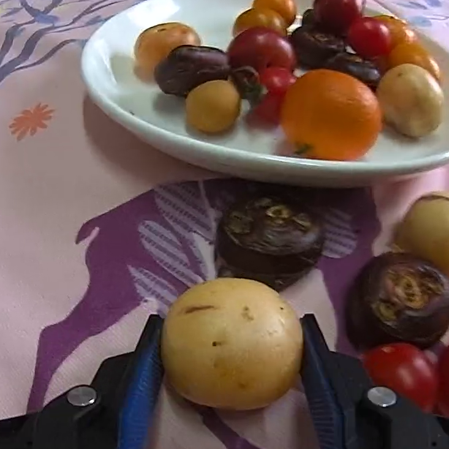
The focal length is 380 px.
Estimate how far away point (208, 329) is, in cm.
9.8
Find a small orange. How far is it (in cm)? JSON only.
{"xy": [329, 115], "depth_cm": 14.8}
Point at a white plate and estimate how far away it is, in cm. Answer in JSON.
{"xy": [206, 10], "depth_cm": 27.8}
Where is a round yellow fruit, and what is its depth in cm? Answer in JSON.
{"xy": [230, 336], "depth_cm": 9.7}
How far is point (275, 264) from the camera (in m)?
0.135
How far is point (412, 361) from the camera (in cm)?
10.2
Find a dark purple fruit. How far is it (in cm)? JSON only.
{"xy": [400, 300], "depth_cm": 12.1}
